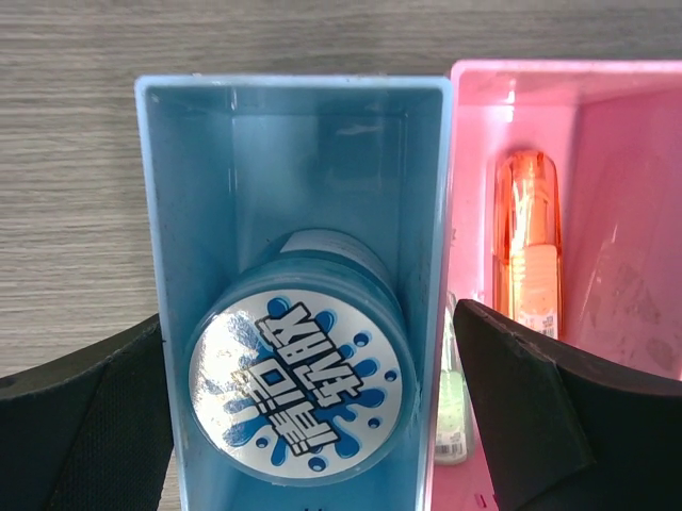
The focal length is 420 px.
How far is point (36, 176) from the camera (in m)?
0.170
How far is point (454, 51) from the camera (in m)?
0.162
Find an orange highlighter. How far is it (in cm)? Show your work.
Position in the image: (526, 244)
Edges: (493, 244), (561, 244)
Span in the image = 561 − 493 = 68 px
Actual span ≈ 2.6 cm
Distance from the camera = focal length × actual span / span in the image = 420 × 2.6 / 68 = 16.1 cm
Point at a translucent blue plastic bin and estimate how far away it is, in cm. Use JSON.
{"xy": [254, 159], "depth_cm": 16.6}
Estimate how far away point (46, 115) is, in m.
0.164
